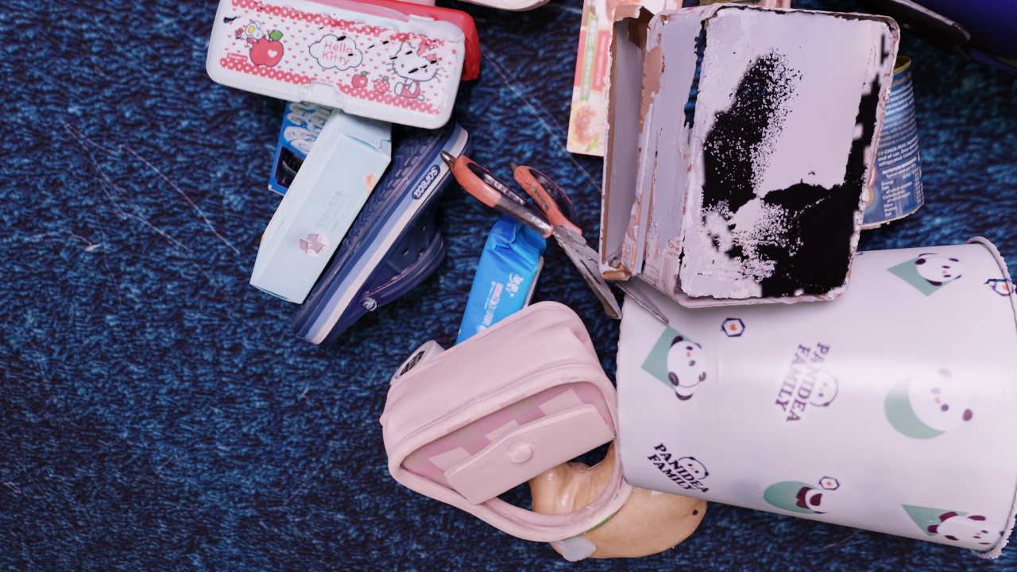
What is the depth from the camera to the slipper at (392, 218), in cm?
65.4
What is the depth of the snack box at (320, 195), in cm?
63.1
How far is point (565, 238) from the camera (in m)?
0.558
